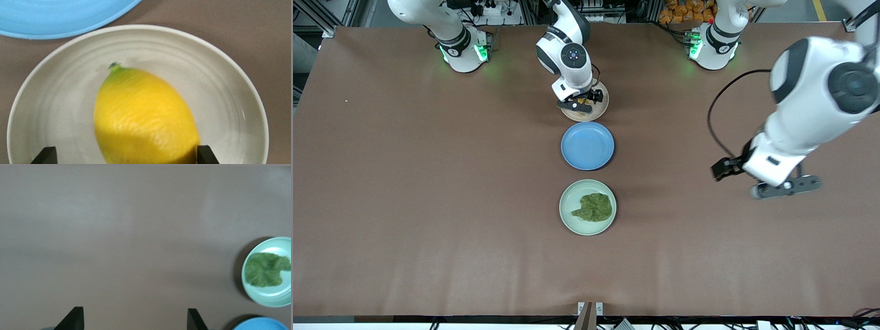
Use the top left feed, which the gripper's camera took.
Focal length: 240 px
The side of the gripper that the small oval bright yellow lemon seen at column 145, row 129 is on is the right.
